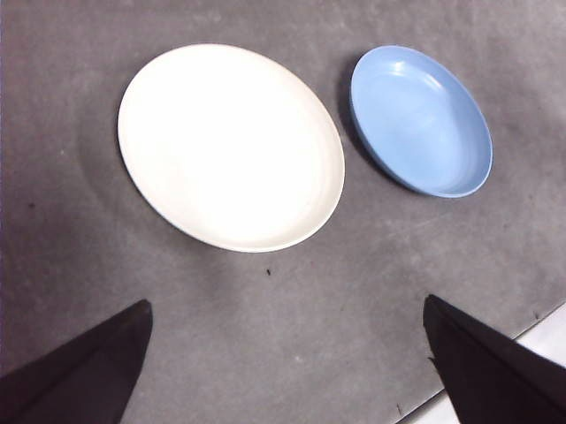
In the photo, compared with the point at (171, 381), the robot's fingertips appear higher.
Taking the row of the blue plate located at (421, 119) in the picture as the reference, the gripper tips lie below it.
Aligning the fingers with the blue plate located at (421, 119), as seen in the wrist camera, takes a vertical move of 5 millimeters up.
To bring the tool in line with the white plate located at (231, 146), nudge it left.
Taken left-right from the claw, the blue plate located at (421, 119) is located 161 millimeters to the right.
